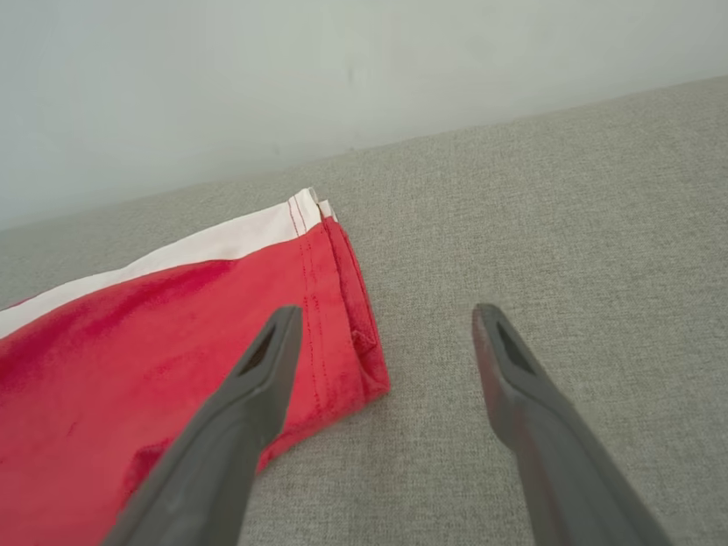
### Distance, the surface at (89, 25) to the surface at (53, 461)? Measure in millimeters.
399

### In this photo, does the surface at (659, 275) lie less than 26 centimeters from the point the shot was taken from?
yes

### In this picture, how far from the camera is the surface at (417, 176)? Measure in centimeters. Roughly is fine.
27

